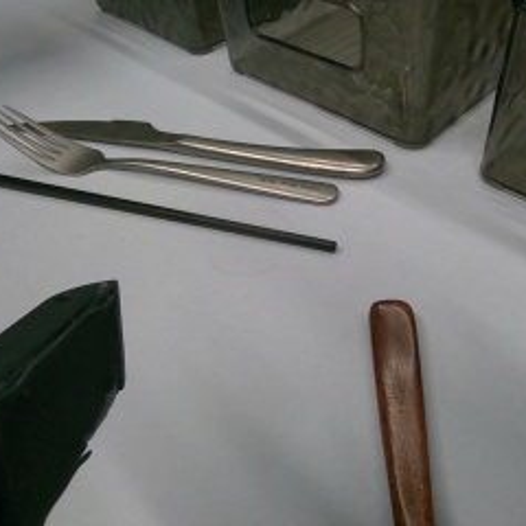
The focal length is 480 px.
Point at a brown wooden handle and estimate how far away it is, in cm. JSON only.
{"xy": [395, 358], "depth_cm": 15.7}
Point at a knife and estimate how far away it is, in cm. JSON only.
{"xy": [318, 161], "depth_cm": 23.0}
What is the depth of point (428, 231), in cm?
19.9
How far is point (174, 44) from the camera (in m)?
0.347
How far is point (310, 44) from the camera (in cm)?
32.0
